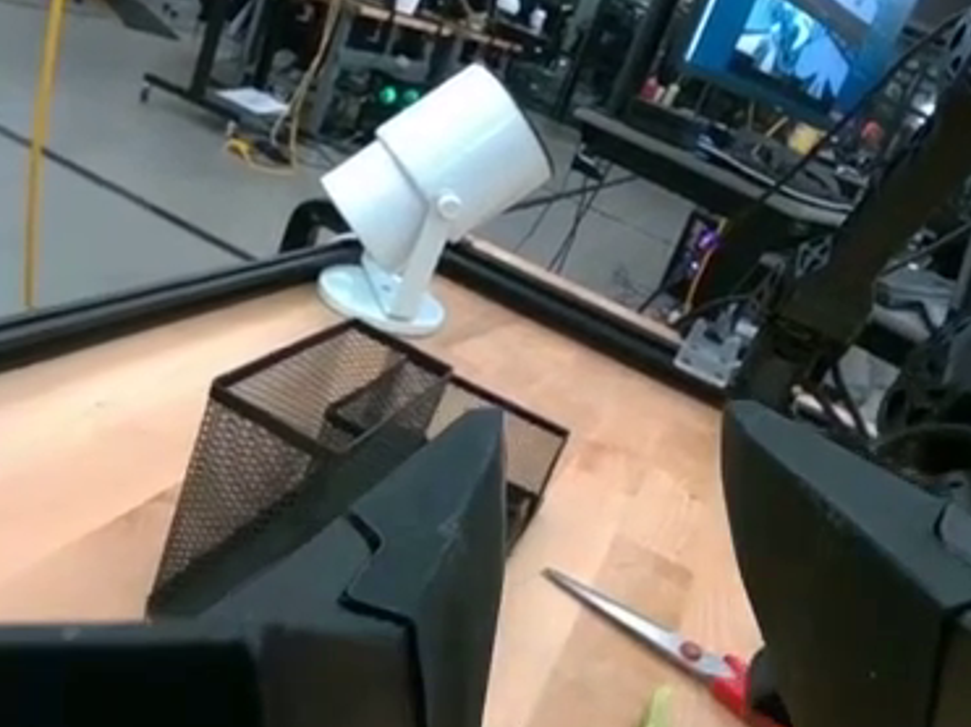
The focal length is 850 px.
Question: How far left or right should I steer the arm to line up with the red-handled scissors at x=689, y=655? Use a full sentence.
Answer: The lateral offset of the red-handled scissors at x=689, y=655 from the gripper fingertips is 6.5cm to the right.

